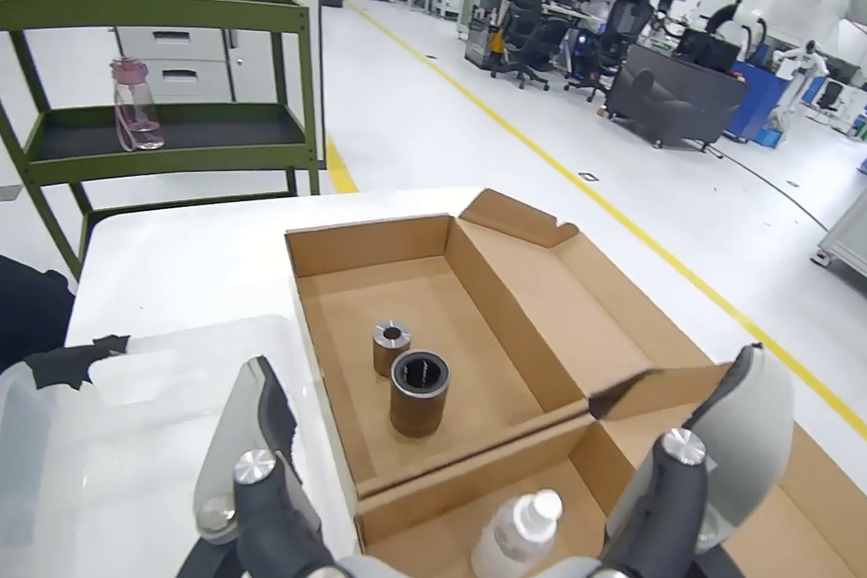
What is the maximum extent of the short metal cylinder at (418, 375)? Roughly is fine. Tell me briefly.
Answer: Probably 8 cm.
Let's figure out how wide the short metal cylinder at (418, 375) is. Roughly is fine. Tell me briefly.
Answer: roughly 5 cm
Compare the short metal cylinder at (418, 375) with the green shelf cart: which one is closer to the camera? Tell me briefly.
Answer: The short metal cylinder.
What's the 3D distance the green shelf cart at (72, 147) to the short metal cylinder at (418, 375)? Roughly is fine. Tell me briefly.
Answer: approx 117 cm
